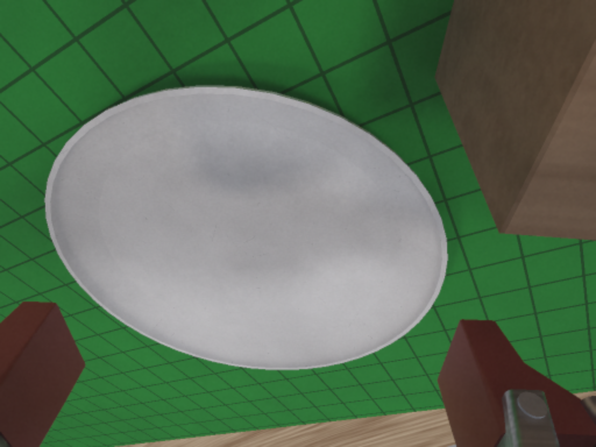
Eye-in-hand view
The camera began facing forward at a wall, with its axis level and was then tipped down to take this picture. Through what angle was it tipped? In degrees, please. 48°
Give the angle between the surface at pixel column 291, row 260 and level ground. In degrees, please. 0°
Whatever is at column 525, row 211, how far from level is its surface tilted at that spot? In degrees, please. 0°
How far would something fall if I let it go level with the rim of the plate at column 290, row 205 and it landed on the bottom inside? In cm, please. 0.9 centimeters
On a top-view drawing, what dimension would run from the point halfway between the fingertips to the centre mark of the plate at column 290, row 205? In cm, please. 3.6 centimeters
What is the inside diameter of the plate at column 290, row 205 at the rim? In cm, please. 14.5 centimeters
